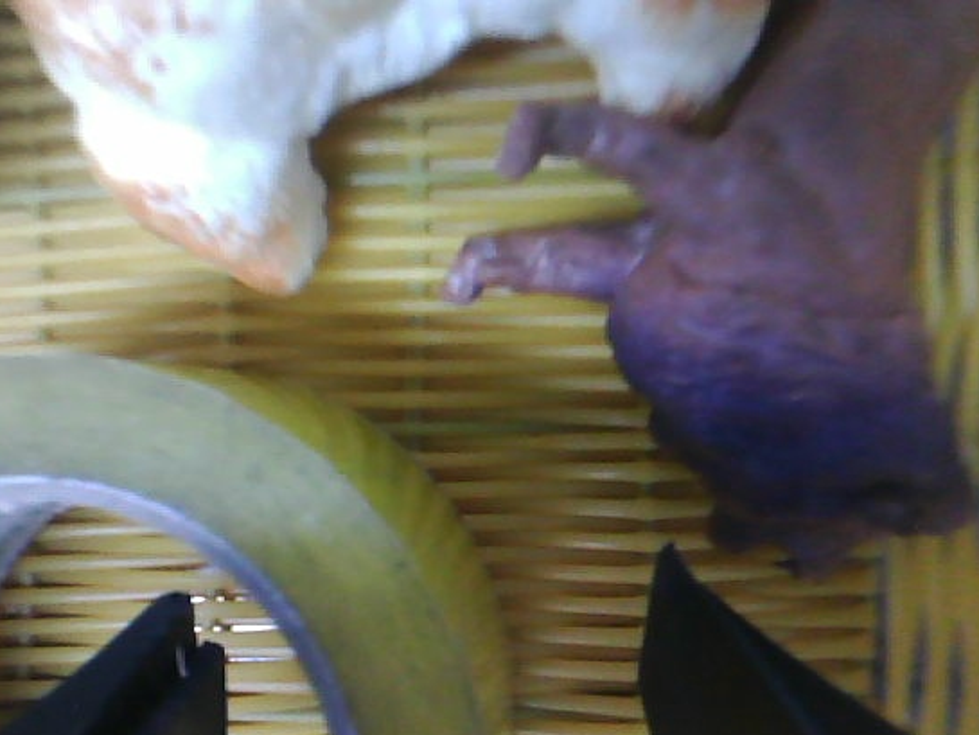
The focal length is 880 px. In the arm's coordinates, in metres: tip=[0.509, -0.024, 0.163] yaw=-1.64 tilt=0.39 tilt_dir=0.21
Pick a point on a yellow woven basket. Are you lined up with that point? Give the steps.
Yellow woven basket: pixel (505, 390)
Spot straight below the gripper: (432, 653)
Gap right in the picture: about 0.010 m
Gap up in the picture: about 0.036 m
Picture right, in the arm's axes = (cos(yaw), sin(yaw)) = (cos(-1.64), sin(-1.64)) = (-0.069, -0.998)
Picture up, in the arm's axes = (-sin(yaw), cos(yaw)) = (0.998, -0.069)
Move = gap right * picture right + gap up * picture up = 0.010 * (-0.069, -0.998) + 0.036 * (0.998, -0.069) = (0.035, -0.012) m
New position = tip + move = (0.509, -0.024) + (0.035, -0.012) = (0.544, -0.036) m
Distance to move = sqrt(0.035^2 + (-0.012)^2) = 0.037 m
Lined up (within 0.02 m)? 0.037 >= 0.02, so no
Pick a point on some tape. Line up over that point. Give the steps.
Tape: pixel (290, 493)
Spot straight below the gripper: (432, 653)
Gap right in the picture: about -0.014 m
Gap up in the picture: about 0.023 m
Picture right, in the arm's axes = (cos(yaw), sin(yaw)) = (cos(-1.64), sin(-1.64)) = (-0.069, -0.998)
Picture up, in the arm's axes = (-sin(yaw), cos(yaw)) = (0.998, -0.069)
Move = gap right * picture right + gap up * picture up = -0.014 * (-0.069, -0.998) + 0.023 * (0.998, -0.069) = (0.024, 0.012) m
New position = tip + move = (0.509, -0.024) + (0.024, 0.012) = (0.533, -0.012) m
Distance to move = sqrt(0.024^2 + 0.012^2) = 0.027 m
Lined up before moving (within 0.02 m)? 0.027 >= 0.02, so no
